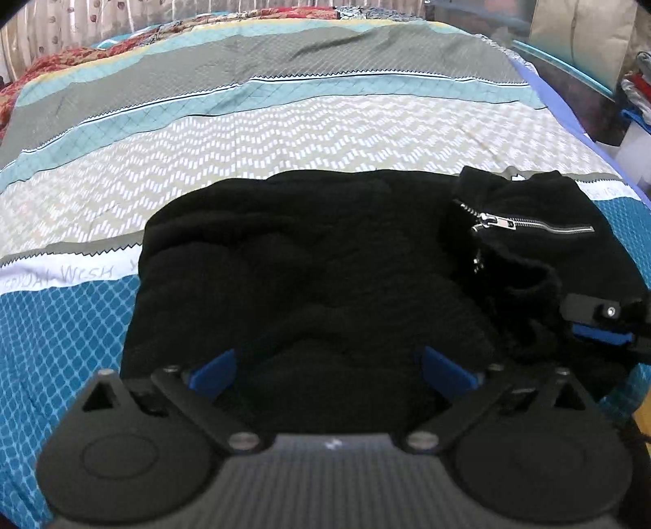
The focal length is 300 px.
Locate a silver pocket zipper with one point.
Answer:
[529, 224]

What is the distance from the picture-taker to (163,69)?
43.6 cm

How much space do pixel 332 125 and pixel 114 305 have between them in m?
0.326

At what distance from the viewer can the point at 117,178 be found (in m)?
0.292

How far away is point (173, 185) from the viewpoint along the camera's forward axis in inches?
11.20

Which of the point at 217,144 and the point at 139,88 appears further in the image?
the point at 139,88

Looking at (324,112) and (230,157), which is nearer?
(230,157)

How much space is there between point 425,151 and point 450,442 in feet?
1.084

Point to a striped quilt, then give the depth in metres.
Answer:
(285, 134), 0.348 metres

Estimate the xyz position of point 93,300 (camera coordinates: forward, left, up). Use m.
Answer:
(0.188, 0.199, -0.017)

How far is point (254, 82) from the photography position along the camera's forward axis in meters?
0.434

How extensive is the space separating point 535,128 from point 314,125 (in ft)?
1.303

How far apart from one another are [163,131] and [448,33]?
0.712 m

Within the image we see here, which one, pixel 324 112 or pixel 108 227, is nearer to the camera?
pixel 108 227

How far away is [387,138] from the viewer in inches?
13.30

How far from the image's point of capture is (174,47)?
1.547 ft

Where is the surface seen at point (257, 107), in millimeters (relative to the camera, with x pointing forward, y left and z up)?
(418, 126, 277)

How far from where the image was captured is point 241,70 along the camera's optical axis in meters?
0.454

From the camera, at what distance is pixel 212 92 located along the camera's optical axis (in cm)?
42.2
